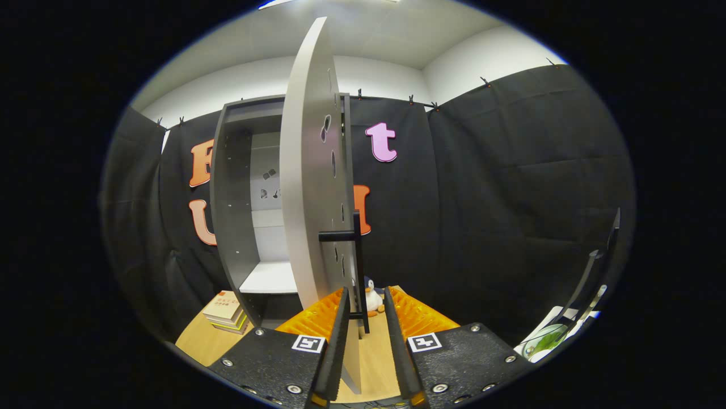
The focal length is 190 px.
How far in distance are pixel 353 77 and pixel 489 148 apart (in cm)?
104.3

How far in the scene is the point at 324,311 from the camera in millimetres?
105

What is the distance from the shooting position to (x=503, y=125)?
638 mm

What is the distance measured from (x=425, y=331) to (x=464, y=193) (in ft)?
3.441

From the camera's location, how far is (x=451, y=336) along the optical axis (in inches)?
2.41

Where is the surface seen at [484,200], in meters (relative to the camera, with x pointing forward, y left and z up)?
(0.845, -0.618, 0.071)

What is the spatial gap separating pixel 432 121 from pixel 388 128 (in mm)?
341

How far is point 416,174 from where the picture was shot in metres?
1.078

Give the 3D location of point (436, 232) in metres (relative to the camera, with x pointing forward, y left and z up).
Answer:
(1.121, -0.436, -0.146)

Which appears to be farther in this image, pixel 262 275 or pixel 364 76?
pixel 364 76

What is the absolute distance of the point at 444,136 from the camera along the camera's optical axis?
102.3 cm

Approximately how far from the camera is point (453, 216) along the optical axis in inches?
41.27

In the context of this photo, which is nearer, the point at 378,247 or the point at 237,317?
the point at 237,317

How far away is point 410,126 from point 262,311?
53.01 inches

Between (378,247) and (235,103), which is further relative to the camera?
(378,247)

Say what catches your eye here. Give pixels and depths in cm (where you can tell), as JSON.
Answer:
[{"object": "white shelf", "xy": [271, 279], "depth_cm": 48.5}, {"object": "small penguin toy", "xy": [372, 299], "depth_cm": 69.4}, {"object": "grey shoe cabinet", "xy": [231, 198], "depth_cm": 44.7}, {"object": "black stand", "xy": [587, 277]}, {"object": "table", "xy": [195, 340]}]

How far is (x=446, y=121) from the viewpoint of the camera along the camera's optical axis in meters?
0.987

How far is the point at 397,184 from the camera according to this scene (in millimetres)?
1061
